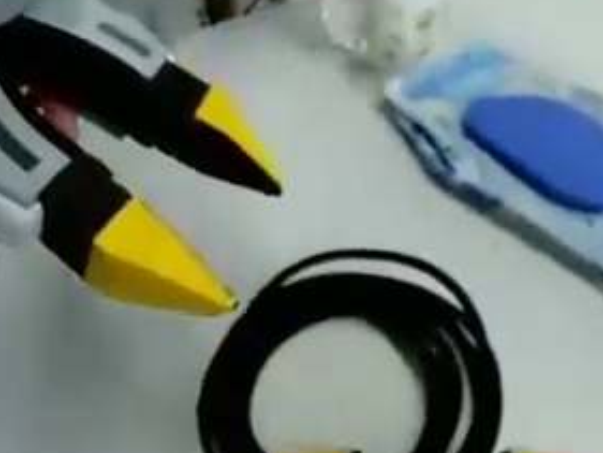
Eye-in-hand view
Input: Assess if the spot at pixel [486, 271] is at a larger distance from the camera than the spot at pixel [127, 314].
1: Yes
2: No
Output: 2
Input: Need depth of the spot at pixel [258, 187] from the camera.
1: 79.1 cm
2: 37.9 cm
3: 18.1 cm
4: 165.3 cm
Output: 3
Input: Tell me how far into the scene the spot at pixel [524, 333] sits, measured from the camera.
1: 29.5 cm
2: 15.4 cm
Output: 2
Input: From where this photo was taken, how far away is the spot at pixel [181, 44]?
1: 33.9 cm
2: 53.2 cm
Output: 2
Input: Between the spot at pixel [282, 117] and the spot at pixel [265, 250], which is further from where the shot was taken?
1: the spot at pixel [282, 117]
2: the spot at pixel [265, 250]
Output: 1
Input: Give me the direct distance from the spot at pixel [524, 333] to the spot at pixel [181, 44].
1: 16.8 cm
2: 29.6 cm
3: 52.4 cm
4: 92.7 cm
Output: 3
